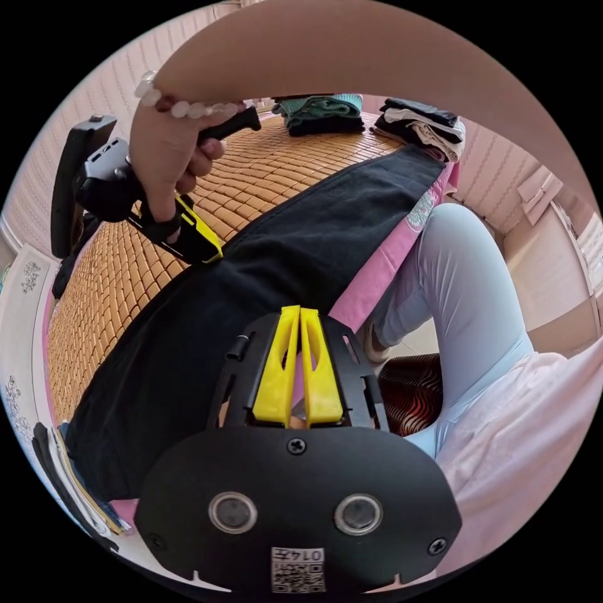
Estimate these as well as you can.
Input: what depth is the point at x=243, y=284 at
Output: 23.6cm
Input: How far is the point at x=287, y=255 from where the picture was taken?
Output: 24.0cm
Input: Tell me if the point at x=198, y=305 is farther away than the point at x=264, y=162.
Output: No
